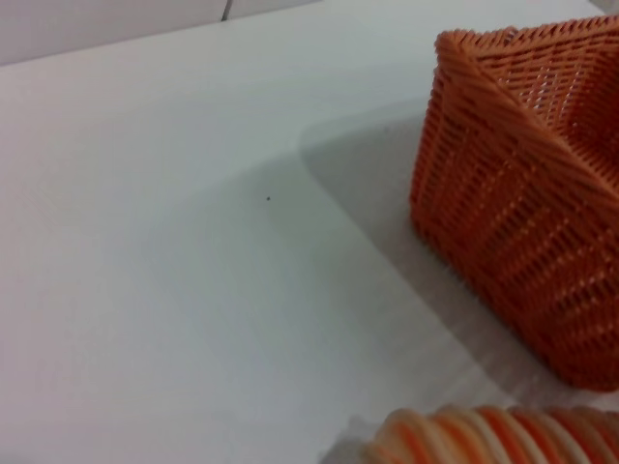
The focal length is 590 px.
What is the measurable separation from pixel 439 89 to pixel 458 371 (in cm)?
12.7

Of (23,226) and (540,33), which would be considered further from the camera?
(540,33)

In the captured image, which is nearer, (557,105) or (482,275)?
(482,275)

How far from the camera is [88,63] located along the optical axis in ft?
1.013

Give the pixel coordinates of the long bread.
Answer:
[484,438]

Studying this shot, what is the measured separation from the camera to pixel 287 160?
1.044 feet

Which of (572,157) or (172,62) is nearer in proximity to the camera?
(572,157)

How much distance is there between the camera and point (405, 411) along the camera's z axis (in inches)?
9.07

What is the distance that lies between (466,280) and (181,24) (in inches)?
8.89

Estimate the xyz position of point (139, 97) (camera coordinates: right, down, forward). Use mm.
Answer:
(-84, -71, 306)

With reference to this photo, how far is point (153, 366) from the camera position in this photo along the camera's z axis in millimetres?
212

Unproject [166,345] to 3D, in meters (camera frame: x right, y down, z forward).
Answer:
(-0.050, 0.041, 0.219)

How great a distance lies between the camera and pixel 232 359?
226 millimetres

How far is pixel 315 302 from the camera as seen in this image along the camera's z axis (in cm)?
26.1

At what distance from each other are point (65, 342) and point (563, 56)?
13.52 inches

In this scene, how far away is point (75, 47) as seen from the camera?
0.311m

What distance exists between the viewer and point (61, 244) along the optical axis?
231mm

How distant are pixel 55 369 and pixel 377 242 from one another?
165 mm
